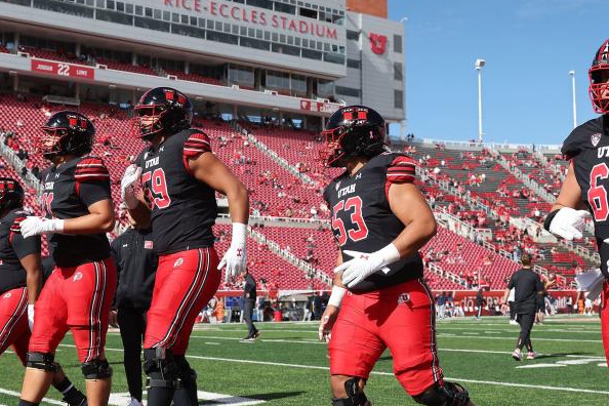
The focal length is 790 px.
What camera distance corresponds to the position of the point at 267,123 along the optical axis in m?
54.4

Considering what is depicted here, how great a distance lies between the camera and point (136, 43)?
4907 cm

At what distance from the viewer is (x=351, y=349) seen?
4495 millimetres

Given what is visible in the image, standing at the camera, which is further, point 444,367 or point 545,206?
point 545,206

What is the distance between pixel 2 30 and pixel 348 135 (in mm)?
46756

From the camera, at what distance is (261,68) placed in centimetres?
5435

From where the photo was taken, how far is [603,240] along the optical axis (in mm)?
3562

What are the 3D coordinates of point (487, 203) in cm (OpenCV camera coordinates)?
(1176, 3, 5032)

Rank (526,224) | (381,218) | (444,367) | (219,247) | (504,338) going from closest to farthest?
(381,218), (444,367), (504,338), (219,247), (526,224)

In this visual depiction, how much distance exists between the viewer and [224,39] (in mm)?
51779

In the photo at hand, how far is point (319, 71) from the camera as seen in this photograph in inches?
2179

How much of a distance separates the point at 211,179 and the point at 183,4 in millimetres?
47273

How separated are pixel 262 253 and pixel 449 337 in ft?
62.2

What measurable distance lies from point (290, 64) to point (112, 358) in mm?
41045

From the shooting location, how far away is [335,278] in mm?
4876

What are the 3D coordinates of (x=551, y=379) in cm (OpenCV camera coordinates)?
(313, 225, 983)

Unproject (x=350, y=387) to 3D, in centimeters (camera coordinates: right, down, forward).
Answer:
(26, 103, 444)

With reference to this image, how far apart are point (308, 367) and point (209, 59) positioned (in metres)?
42.5

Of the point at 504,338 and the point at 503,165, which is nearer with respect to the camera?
the point at 504,338

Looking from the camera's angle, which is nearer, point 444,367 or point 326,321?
point 326,321

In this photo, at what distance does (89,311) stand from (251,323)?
1338 cm

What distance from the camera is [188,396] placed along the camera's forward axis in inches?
207

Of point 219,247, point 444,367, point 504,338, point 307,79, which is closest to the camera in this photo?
point 444,367
